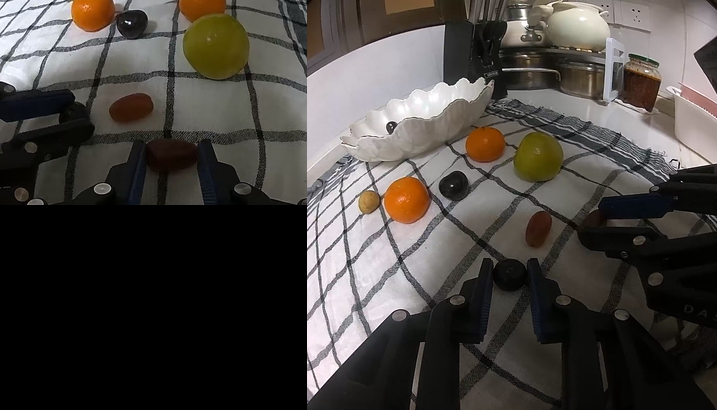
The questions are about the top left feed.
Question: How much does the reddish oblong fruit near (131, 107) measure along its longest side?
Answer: 3.0 centimeters

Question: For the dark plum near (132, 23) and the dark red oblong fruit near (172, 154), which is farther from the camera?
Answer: The dark plum

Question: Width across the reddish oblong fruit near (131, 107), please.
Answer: 1.8 centimeters

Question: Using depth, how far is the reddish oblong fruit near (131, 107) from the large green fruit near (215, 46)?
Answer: 6.8 centimeters

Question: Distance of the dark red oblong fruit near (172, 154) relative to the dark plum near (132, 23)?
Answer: 12.5 centimeters

